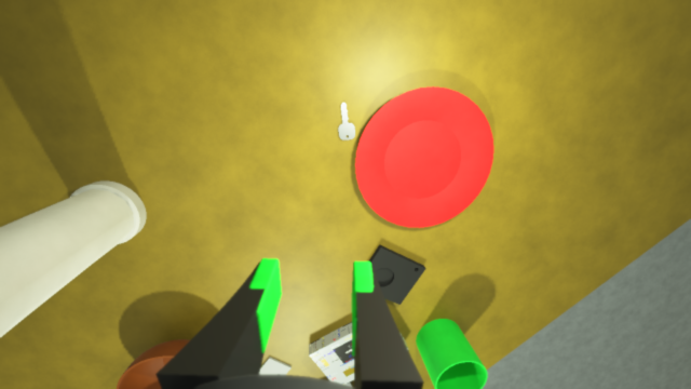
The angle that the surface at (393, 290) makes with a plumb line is 89 degrees.
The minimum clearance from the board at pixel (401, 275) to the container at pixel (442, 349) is 8 cm.
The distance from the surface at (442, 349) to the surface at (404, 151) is 34 cm.
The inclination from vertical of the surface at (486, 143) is 79 degrees.
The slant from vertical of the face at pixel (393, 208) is 78 degrees.
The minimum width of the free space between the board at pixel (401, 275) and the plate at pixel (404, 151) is 5 cm.
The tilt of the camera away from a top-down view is 20 degrees.
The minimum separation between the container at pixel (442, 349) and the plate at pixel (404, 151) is 21 cm.
